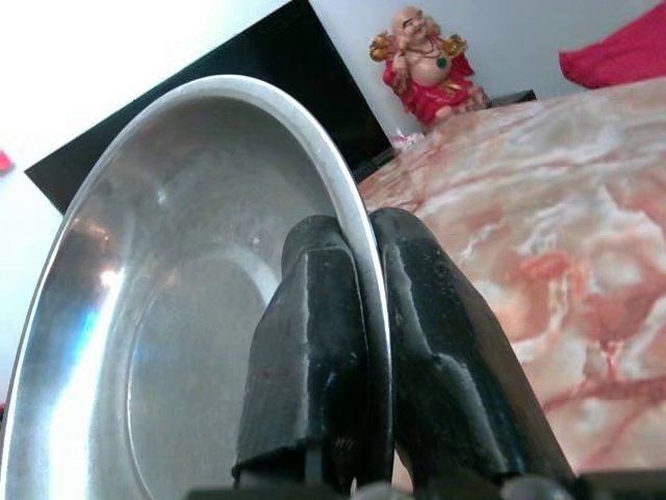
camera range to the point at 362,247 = 0.08 metres.
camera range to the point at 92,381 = 0.19 metres.
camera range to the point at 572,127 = 0.55 metres.
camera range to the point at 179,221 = 0.18 metres.
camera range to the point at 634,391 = 0.22 metres.
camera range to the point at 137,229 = 0.19 metres.
